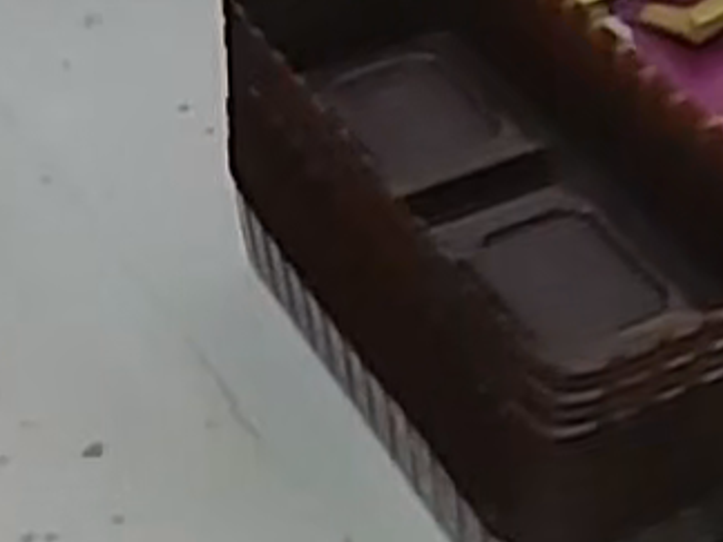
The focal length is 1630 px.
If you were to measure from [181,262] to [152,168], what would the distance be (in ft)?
0.11

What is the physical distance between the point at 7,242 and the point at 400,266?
0.381 ft

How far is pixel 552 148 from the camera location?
0.963ft

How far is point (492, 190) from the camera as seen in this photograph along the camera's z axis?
288 millimetres

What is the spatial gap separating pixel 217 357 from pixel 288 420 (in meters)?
0.02

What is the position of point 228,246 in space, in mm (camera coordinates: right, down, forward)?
(-28, -5, 345)

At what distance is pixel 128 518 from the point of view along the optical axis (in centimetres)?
29.8

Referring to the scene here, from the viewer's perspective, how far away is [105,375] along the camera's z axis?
323mm

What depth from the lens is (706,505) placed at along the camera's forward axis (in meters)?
0.28

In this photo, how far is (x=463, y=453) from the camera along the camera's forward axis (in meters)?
0.27

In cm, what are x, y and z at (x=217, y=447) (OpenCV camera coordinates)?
(-2.7, 3.3, 31.2)

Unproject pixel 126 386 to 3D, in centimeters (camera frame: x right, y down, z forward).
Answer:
(-4.6, 2.2, 32.0)

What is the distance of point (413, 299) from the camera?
0.870ft

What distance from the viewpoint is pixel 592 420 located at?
0.794ft

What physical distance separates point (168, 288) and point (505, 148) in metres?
0.08

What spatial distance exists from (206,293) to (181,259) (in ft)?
0.04

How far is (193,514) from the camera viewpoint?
30.1cm
